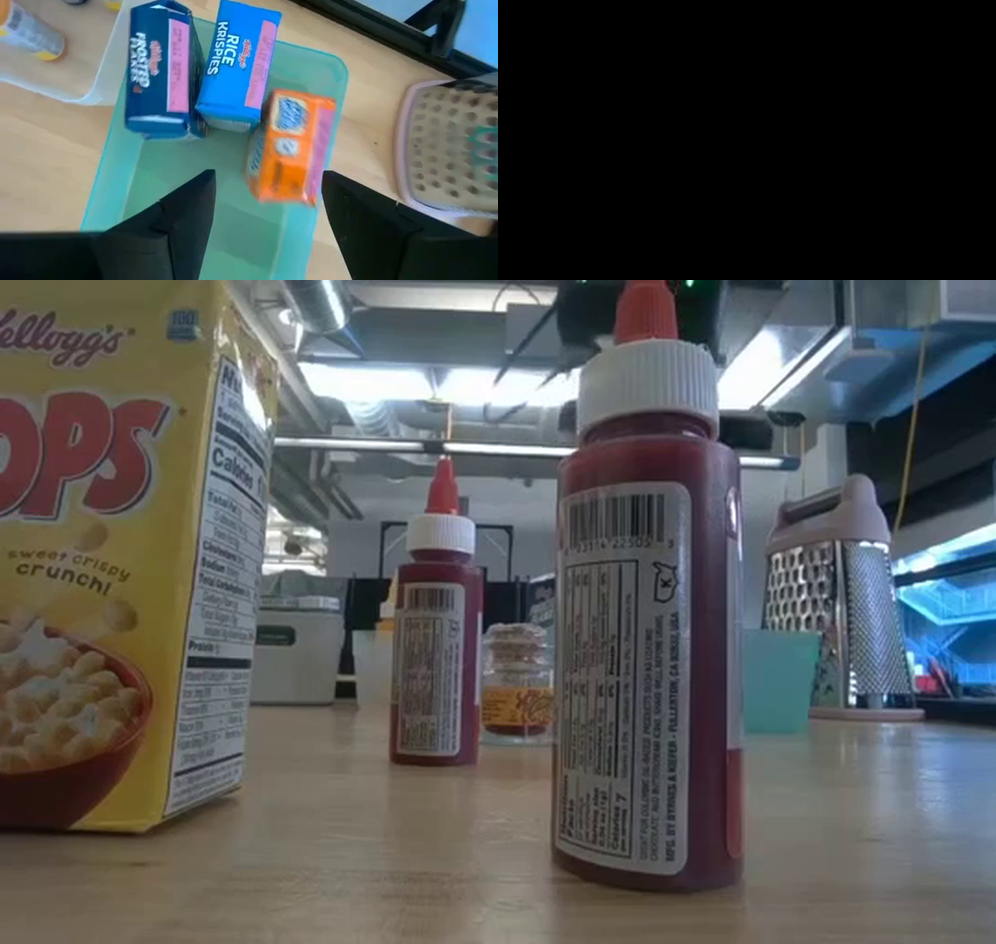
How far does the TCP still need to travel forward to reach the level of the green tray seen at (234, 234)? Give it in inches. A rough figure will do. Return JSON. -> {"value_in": 5}
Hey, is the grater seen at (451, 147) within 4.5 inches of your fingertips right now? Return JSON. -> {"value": false}
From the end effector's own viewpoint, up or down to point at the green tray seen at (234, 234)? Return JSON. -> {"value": "down"}
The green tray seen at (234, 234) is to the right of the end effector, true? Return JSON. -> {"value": false}
